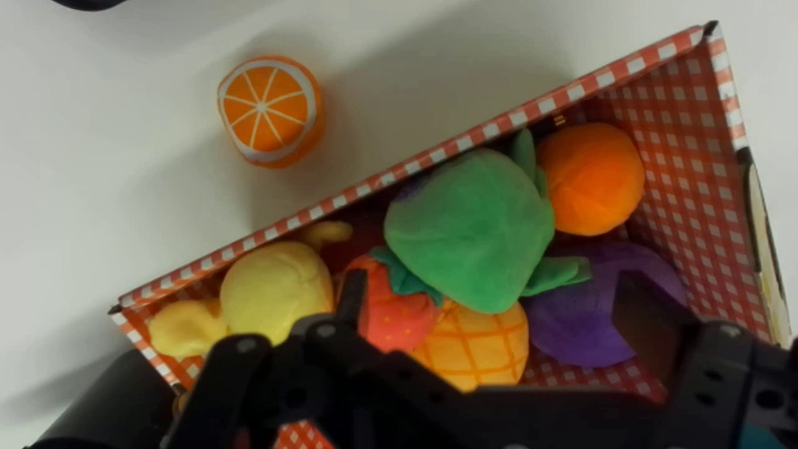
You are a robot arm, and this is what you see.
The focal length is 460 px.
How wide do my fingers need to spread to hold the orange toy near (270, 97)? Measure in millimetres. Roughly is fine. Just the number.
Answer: 51
